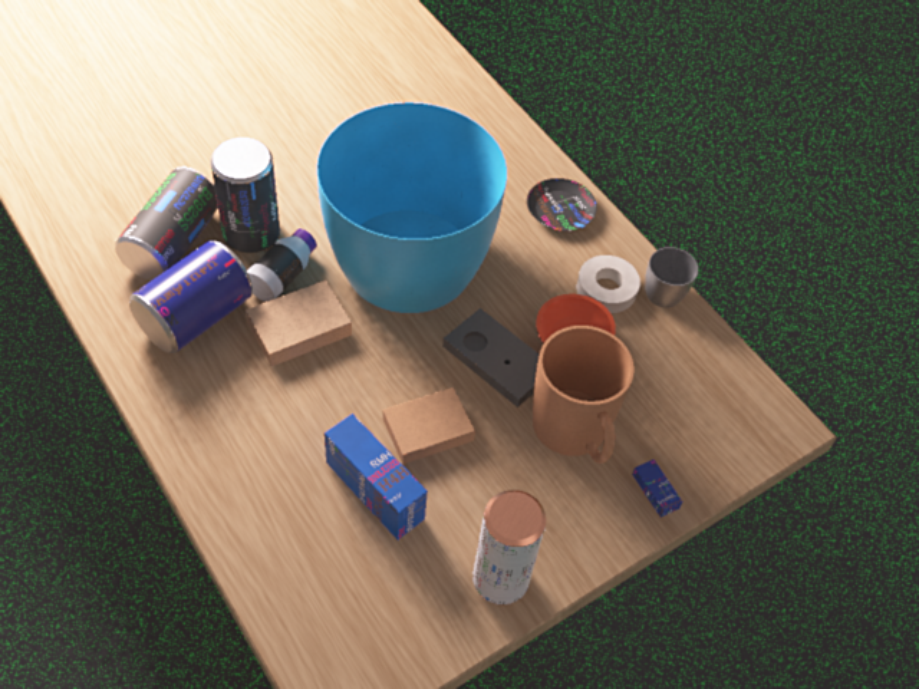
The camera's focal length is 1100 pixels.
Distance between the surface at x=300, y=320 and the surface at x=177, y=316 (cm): 12.9
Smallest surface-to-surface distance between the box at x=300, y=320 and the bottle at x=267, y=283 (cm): 0.5
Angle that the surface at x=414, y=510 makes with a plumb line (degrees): 1
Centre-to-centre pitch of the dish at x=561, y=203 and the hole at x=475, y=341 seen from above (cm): 23.4
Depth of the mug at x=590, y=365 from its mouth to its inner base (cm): 10.3
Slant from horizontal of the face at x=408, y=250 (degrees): 89
